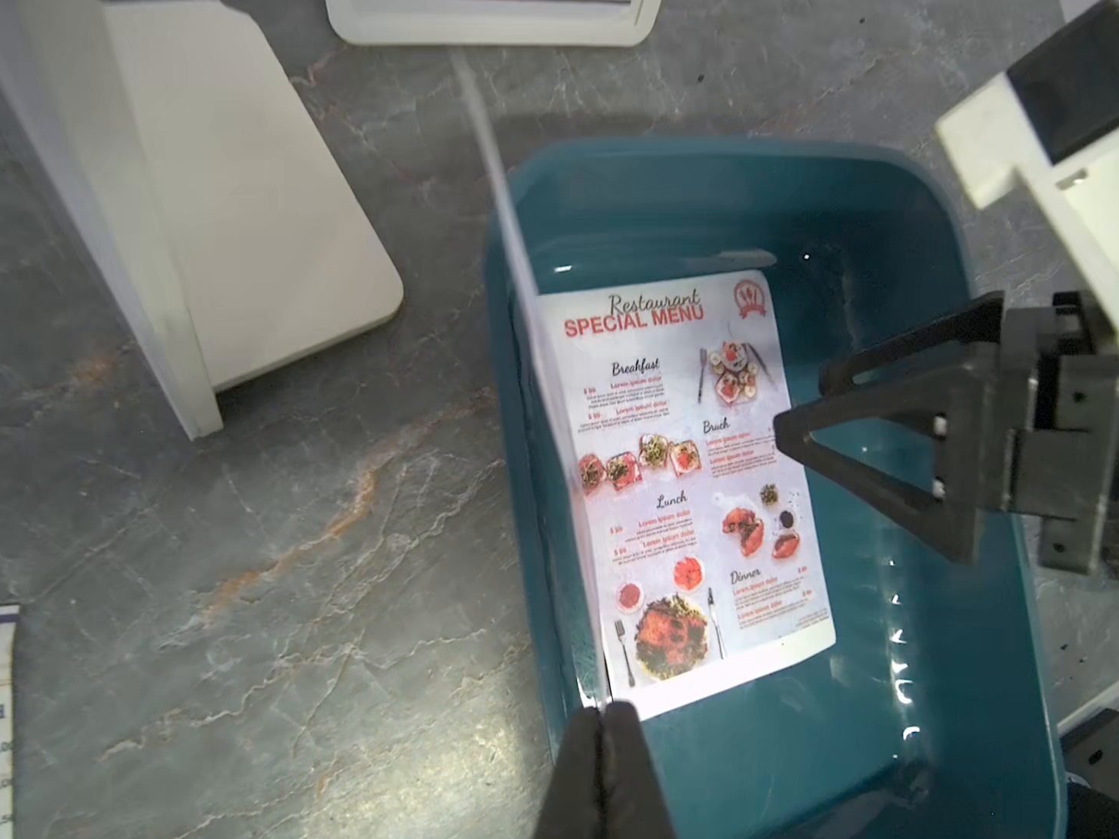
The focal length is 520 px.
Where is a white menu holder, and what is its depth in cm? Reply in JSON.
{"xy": [499, 18], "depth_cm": 26.1}
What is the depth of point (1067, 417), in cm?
15.2
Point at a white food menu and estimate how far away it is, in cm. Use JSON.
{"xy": [714, 600], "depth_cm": 28.2}
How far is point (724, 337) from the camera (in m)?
0.297
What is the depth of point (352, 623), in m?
0.233
